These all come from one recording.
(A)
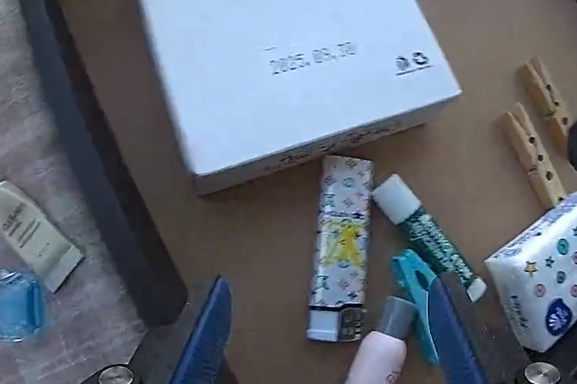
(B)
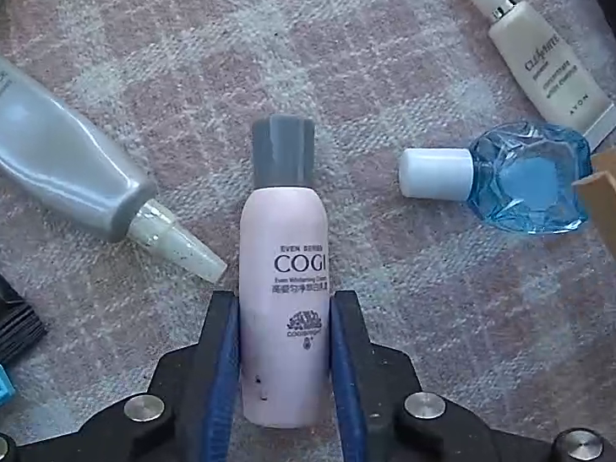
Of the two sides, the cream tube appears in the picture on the right.
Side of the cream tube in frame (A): left.
